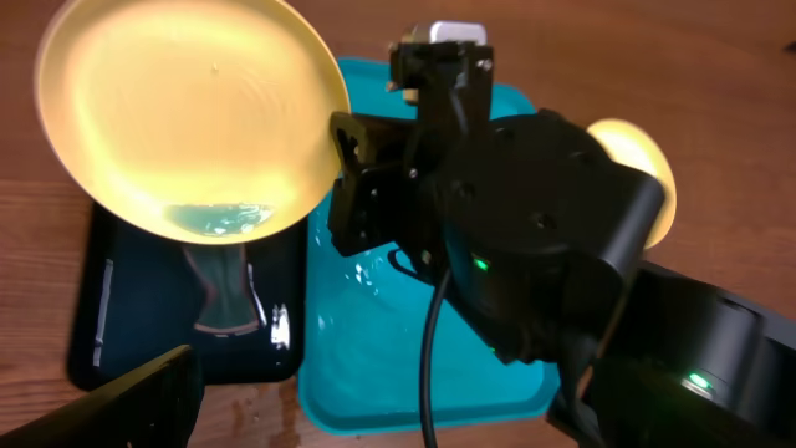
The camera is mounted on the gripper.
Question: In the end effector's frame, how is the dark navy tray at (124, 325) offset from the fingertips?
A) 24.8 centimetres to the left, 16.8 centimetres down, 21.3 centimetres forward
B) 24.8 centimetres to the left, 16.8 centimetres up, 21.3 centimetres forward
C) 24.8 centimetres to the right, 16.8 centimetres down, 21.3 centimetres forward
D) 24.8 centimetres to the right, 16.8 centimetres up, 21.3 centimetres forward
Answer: A

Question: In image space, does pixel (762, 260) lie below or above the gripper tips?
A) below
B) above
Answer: B

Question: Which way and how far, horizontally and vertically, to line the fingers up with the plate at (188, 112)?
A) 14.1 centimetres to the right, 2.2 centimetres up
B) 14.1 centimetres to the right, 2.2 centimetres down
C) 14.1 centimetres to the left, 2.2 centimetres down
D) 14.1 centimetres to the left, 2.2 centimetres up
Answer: D

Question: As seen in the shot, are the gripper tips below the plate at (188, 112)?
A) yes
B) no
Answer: A

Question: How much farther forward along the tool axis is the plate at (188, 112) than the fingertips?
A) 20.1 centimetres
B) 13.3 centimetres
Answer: A

